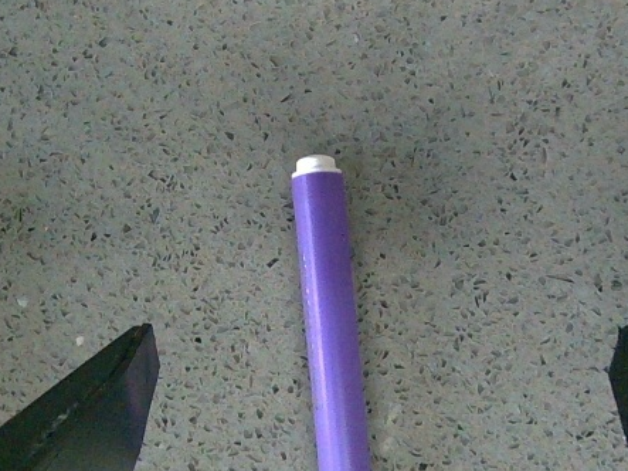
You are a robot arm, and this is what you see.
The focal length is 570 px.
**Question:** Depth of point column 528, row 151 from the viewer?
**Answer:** Its depth is about 16.9cm.

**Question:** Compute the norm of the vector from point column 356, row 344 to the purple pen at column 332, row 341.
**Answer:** Estimated: 0.7cm.

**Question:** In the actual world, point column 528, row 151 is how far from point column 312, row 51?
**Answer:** Roughly 7.3cm.

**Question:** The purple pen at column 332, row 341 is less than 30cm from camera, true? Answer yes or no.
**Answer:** Yes

